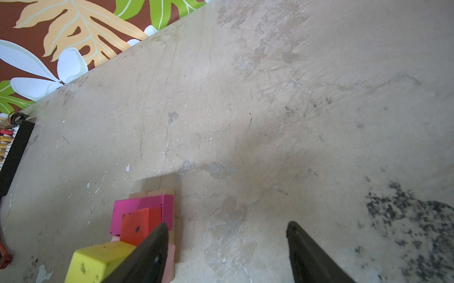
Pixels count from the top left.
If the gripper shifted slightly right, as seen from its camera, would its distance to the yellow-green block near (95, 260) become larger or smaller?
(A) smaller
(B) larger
(B)
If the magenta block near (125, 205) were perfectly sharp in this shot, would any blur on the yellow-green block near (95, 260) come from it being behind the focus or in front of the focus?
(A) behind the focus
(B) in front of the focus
(B)
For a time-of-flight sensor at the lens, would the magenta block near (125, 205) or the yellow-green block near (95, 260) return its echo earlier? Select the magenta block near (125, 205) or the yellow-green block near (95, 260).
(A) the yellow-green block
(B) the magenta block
(A)
